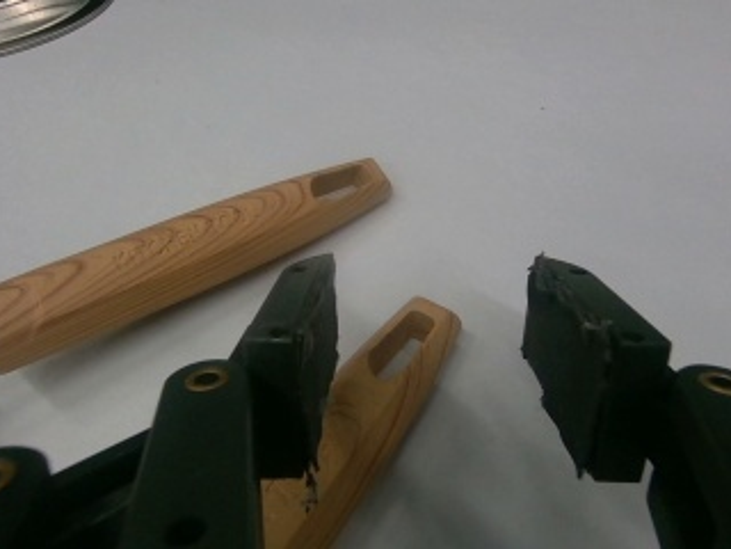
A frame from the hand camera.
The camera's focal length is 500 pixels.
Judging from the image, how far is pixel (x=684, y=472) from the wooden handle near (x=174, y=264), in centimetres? 11.8 centimetres
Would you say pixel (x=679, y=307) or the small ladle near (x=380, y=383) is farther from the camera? Pixel (x=679, y=307)
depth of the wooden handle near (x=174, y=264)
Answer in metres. 0.132 metres
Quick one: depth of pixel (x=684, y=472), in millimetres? 59 millimetres
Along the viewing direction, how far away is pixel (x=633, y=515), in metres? 0.108 metres
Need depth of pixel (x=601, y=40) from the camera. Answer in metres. 0.246 metres
